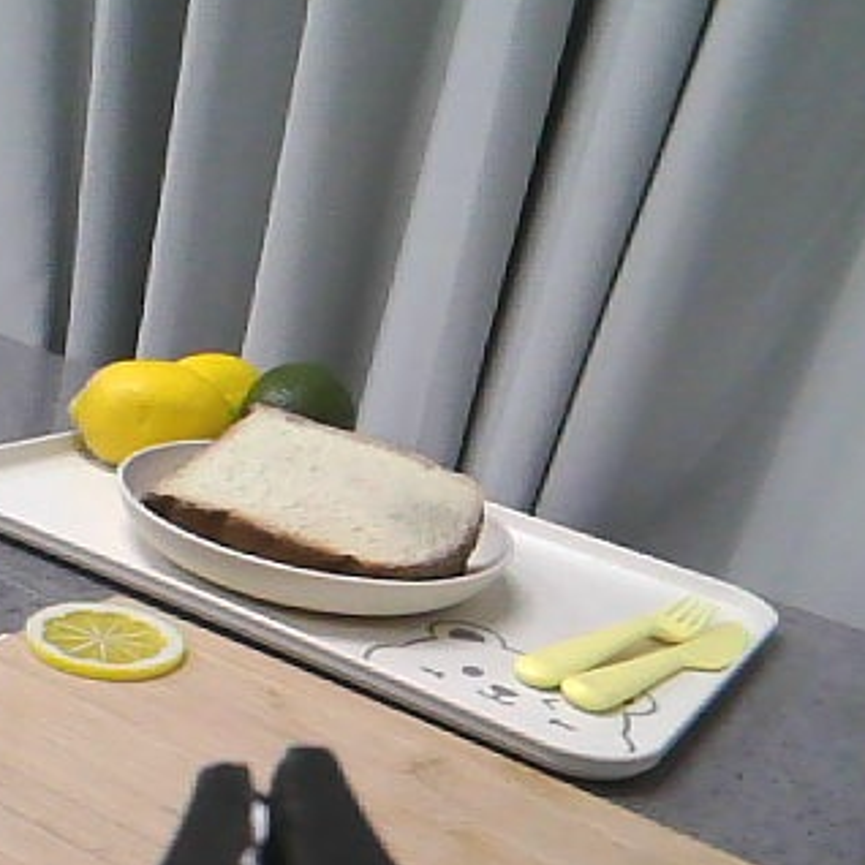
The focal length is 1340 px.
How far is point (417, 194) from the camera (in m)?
0.826
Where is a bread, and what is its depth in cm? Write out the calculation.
Pixel: (303, 493)
Edges: (195, 459), (472, 548)
Size in pixels = √((472 − 195)² + (548 − 459)²) = 291 px
True size ≈ 13.7 cm
Distance = focal length × true size ÷ size in pixels = 1340 × 13.7 ÷ 291 = 63.1 cm
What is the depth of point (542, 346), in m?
0.794
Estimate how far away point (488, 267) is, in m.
0.805
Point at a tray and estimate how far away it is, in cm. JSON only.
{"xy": [36, 493], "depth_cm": 68.7}
